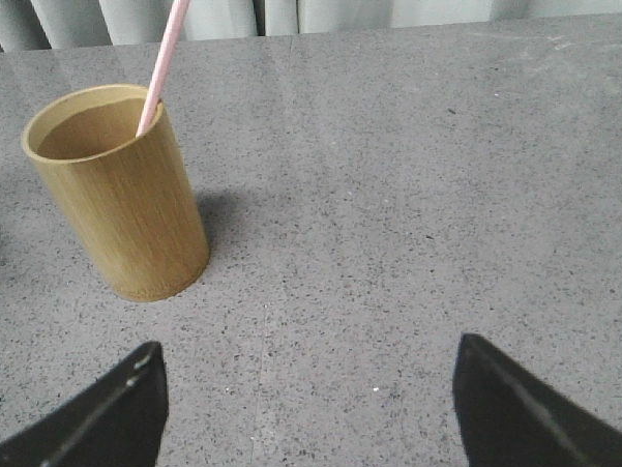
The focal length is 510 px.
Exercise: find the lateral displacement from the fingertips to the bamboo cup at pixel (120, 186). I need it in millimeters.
110 to the left

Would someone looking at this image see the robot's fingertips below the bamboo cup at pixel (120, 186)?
yes

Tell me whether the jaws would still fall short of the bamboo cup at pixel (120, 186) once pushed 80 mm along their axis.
yes

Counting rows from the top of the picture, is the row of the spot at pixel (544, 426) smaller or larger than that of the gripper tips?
larger

